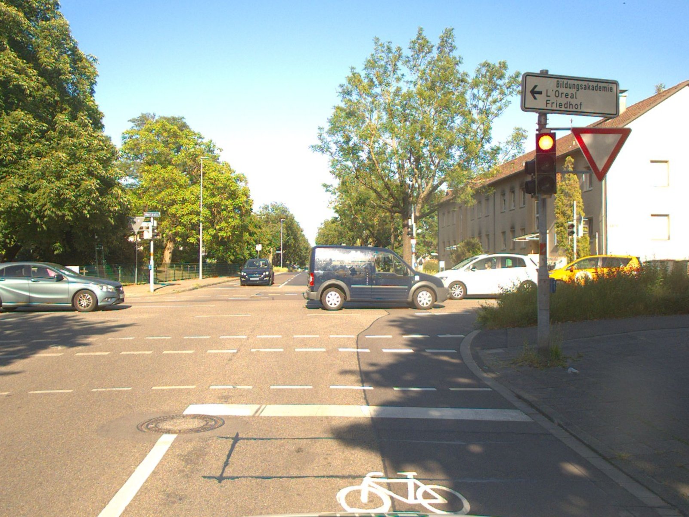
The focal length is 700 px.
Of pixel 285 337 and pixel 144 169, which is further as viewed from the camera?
pixel 144 169

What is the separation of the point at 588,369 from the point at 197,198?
1779 inches

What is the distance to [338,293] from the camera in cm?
2007

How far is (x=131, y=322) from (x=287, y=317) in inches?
149

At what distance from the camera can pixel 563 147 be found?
44340mm

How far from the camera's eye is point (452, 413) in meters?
6.91

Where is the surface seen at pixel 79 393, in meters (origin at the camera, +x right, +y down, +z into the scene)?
(-3.00, 1.46, 7.84)

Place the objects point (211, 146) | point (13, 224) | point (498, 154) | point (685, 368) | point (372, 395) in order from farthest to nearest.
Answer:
point (211, 146) → point (498, 154) → point (13, 224) → point (685, 368) → point (372, 395)

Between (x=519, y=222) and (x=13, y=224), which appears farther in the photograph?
(x=519, y=222)

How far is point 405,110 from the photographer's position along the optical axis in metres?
34.3

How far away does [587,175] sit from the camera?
131 feet

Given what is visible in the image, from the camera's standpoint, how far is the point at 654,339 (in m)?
10.7

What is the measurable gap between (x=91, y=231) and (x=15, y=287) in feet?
45.1

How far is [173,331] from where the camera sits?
47.2 ft

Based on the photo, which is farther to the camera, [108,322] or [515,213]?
[515,213]

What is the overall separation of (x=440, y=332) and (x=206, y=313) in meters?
7.99

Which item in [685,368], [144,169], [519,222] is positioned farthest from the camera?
[144,169]

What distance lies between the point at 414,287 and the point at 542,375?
1131 cm

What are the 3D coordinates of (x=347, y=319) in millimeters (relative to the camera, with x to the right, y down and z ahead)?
(78, 1391, 16802)

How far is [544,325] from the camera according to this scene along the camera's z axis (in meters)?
13.7

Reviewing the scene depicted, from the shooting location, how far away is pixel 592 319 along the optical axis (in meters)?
14.1

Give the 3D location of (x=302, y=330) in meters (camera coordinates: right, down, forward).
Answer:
(-0.87, 1.39, 14.18)

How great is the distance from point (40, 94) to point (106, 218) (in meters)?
6.63
